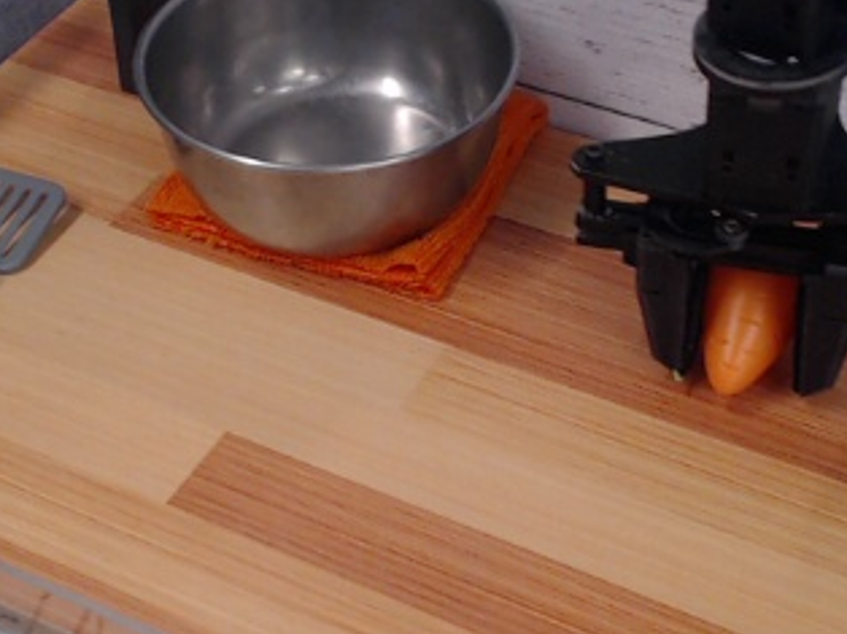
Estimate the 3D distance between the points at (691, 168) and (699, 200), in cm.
1.2
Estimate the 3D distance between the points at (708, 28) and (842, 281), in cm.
7.9
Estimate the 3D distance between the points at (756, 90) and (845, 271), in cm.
6.4
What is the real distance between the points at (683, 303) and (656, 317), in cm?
1.1
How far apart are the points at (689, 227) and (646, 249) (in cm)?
1.5
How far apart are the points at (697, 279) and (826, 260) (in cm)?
4.2
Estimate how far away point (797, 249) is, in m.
0.438
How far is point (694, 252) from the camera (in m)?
0.447
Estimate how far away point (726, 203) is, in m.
0.426
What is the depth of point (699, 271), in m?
0.466
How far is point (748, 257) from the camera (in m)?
0.445
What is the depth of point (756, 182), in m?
0.418
